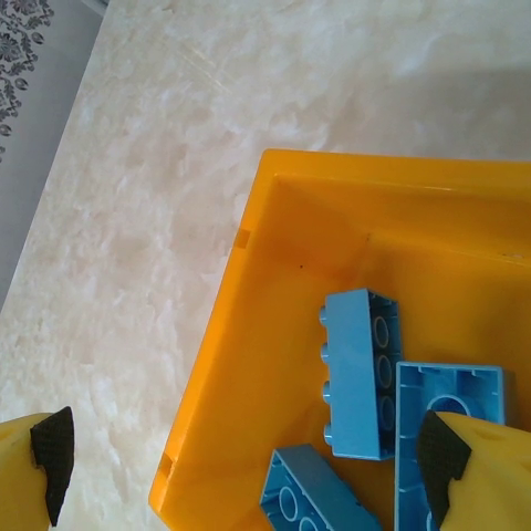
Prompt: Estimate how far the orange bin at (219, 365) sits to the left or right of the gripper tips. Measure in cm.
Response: In the left-right direction, the orange bin at (219, 365) is displaced from the claw by 0.8 cm left.

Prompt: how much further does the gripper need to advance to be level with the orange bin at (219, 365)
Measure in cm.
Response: The along-axis distance from the fingertips to the orange bin at (219, 365) works out to 6.2 cm.

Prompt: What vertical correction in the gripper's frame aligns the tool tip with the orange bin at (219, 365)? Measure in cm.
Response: For the arm to point straight at the orange bin at (219, 365), its up/down shift in the tool frame is 3.0 cm down.

